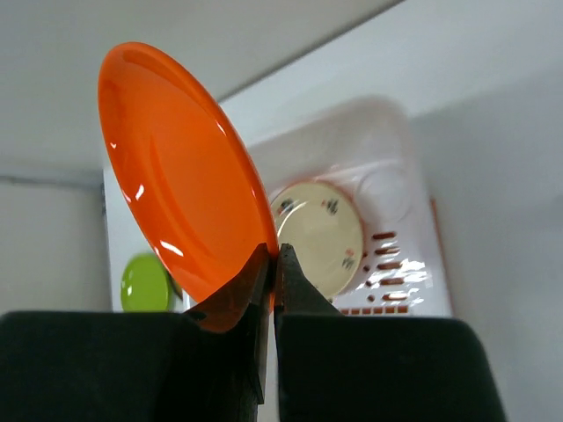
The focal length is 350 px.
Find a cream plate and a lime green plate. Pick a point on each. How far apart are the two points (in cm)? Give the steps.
Cream plate: at (318, 220), depth ≈ 44.1 cm
Lime green plate: at (145, 285), depth ≈ 68.2 cm
Gap in the image plane ≈ 35.0 cm
Depth gap = 68.2 − 44.1 = 24.1 cm
Total distance = √(gap in the image plane² + depth gap²) = √(35.0² + 24.1²) = 42.5 cm
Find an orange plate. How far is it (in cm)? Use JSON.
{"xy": [192, 189], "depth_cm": 19.3}
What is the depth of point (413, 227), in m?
0.401
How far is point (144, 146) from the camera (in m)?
0.205
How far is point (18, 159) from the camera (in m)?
0.689
